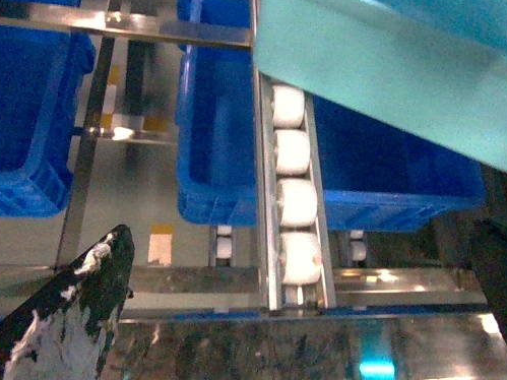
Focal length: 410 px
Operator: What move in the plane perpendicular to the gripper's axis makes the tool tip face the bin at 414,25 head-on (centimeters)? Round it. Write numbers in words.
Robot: right six centimetres, up two centimetres
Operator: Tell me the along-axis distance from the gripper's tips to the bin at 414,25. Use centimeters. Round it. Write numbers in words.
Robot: twelve centimetres
